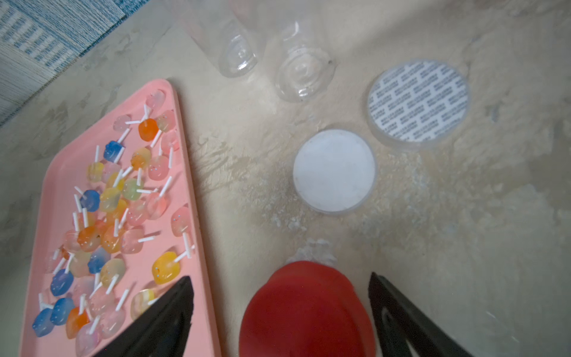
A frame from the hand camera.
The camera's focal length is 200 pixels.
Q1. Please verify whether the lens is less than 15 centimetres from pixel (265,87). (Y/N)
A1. N

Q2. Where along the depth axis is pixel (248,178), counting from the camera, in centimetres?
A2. About 16.8 centimetres

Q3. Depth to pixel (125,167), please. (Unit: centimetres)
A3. About 22.9 centimetres

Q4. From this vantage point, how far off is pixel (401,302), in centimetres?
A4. About 7.5 centimetres

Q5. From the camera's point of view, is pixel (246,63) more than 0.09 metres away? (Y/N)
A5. Y

